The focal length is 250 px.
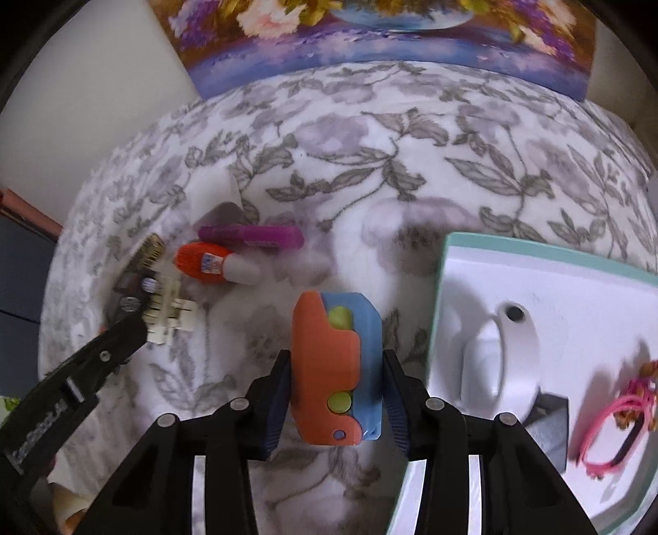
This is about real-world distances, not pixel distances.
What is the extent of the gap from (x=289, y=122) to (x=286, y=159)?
5.6 centimetres

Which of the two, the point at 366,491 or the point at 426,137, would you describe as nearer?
the point at 366,491

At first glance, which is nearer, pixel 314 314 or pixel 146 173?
pixel 314 314

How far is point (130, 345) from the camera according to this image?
10.0 centimetres

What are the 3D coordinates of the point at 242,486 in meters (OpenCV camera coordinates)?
(-0.022, 0.047, 0.044)

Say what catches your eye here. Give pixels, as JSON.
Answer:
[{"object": "dark block", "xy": [547, 429]}, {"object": "white ring", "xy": [502, 354]}, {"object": "pink hair accessory", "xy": [613, 429]}]

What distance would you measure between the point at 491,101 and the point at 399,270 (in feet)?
0.726

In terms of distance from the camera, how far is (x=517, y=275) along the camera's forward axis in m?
0.127

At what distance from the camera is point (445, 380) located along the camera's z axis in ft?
0.404

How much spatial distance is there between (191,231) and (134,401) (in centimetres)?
17.1

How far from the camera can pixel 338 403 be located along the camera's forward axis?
0.098m

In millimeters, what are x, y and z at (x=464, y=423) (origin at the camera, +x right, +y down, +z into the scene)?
(41, 42, 64)

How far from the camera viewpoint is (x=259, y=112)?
0.224 m

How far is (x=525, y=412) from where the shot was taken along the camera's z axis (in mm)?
78

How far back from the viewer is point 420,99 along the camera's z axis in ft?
0.595

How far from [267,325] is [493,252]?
0.474 ft

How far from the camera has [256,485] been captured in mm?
129

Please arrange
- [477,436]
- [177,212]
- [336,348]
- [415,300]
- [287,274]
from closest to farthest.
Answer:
[477,436] → [336,348] → [415,300] → [287,274] → [177,212]
